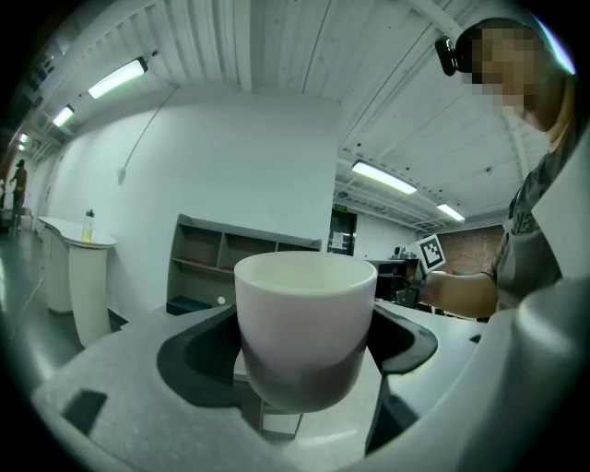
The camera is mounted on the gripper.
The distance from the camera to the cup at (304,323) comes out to 0.06 meters.
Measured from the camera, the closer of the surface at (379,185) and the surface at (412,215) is the surface at (379,185).
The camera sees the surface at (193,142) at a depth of 0.87 meters.
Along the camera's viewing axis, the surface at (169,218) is 0.80 meters out.
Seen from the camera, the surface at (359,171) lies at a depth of 1.74 meters.
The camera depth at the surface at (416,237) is 4.31 meters.
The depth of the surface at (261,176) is 0.95 meters.
